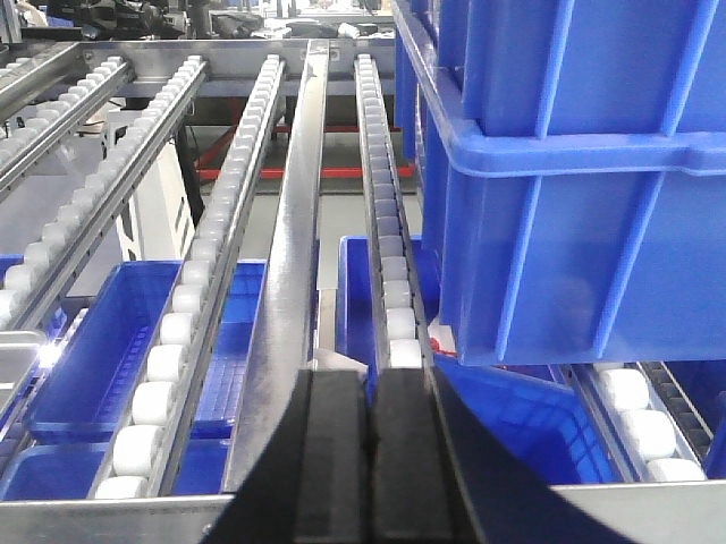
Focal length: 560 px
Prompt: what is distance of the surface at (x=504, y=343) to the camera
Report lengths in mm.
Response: Estimated at 362 mm.

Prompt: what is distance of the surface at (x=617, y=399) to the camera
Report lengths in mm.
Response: Estimated at 391 mm.

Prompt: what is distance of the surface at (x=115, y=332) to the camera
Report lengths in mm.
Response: Estimated at 1257 mm.

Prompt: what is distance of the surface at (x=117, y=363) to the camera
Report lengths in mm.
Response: Estimated at 1253 mm.

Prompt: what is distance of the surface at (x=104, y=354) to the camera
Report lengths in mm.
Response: Estimated at 1206 mm.

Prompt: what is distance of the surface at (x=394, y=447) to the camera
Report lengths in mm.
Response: Estimated at 89 mm.

